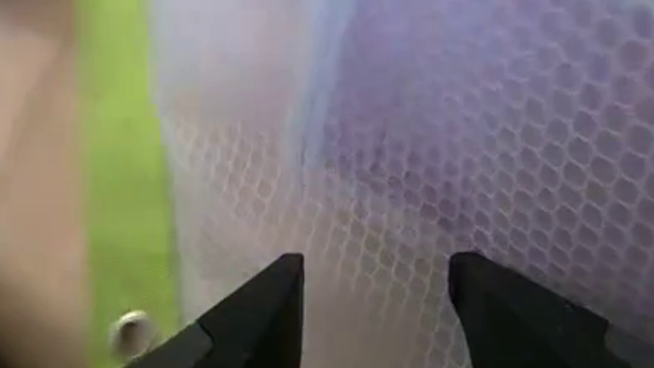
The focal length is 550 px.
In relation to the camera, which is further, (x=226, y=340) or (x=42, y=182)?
(x=42, y=182)

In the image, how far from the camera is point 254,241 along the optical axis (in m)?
0.122

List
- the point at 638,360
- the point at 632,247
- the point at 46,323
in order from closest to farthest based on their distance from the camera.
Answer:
the point at 638,360
the point at 632,247
the point at 46,323

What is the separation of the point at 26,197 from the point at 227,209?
57 mm

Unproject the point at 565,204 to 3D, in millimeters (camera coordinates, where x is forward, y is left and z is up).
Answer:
(103, -46, -4)

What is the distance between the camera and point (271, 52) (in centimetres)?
12.5

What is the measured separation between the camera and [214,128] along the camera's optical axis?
0.428 feet

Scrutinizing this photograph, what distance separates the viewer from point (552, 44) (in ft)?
0.339

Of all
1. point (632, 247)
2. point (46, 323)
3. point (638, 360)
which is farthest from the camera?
point (46, 323)

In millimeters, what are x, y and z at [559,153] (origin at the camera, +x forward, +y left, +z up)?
(103, -45, 6)

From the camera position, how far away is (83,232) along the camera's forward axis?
134 mm

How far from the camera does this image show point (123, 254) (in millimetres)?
129

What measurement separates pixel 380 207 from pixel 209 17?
0.206 feet

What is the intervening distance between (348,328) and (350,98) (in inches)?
1.91

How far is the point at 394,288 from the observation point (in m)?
0.112

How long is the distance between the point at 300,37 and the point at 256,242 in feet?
0.153

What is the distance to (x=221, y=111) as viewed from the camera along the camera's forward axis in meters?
0.130

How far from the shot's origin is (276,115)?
12.4 cm

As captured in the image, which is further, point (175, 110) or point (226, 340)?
point (175, 110)

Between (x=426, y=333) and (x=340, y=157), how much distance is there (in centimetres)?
4.1

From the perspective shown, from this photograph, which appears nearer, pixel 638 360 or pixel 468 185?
pixel 638 360

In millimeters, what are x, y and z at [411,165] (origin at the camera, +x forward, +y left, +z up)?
(114, -18, 4)
